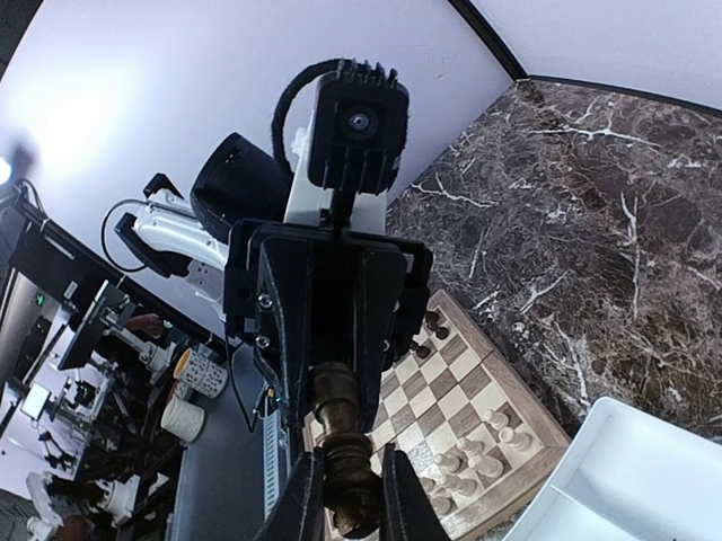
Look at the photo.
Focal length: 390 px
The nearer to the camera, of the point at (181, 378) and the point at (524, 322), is the point at (524, 322).
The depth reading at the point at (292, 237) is 0.163 metres.
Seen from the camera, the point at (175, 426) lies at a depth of 0.838 metres.
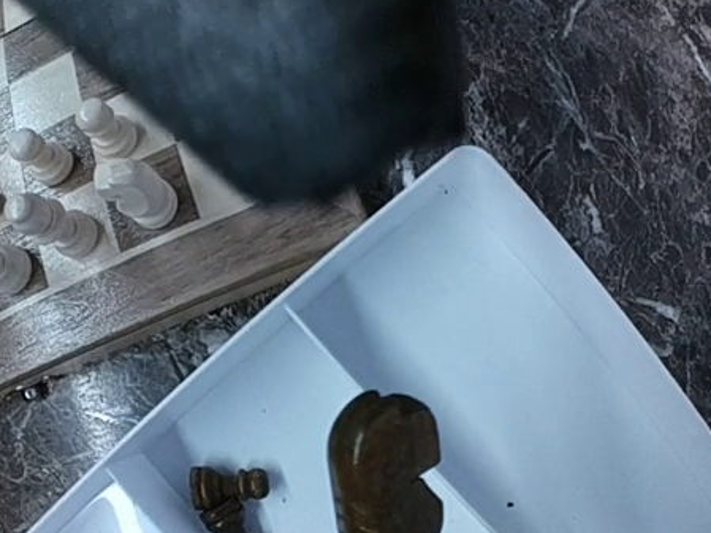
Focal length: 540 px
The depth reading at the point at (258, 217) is 0.178 metres.
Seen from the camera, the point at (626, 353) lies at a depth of 0.175 metres.
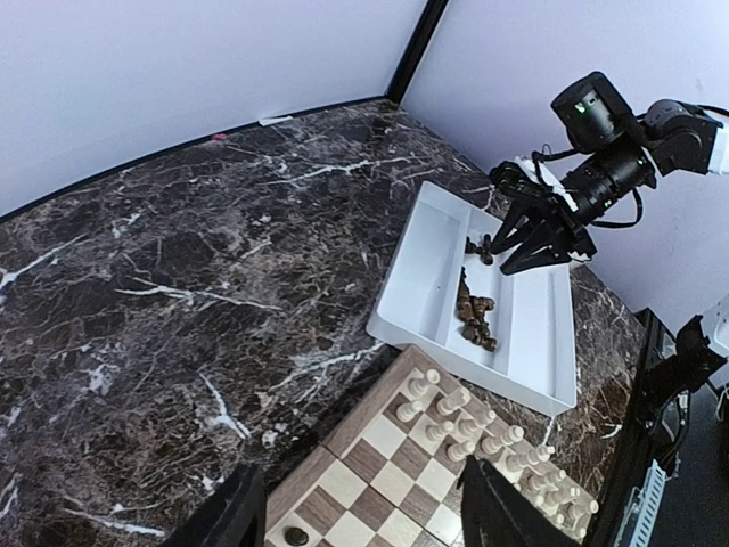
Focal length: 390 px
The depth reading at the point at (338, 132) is 0.629 metres.
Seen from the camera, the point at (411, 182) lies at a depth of 0.603 metres.
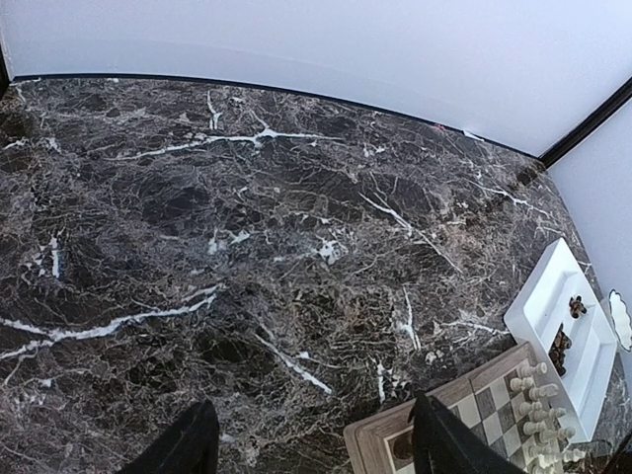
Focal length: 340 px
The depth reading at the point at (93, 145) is 0.301 metres.
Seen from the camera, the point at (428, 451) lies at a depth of 0.079 metres.
